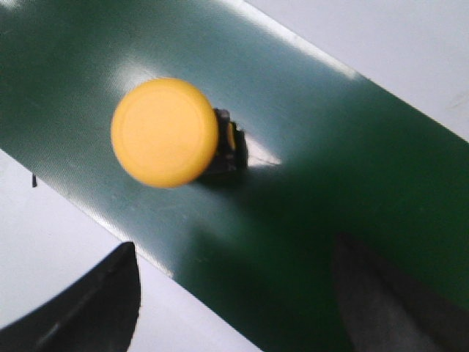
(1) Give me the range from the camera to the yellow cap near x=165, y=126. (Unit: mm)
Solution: 122 mm
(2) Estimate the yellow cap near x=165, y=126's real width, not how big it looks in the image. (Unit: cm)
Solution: 4 cm
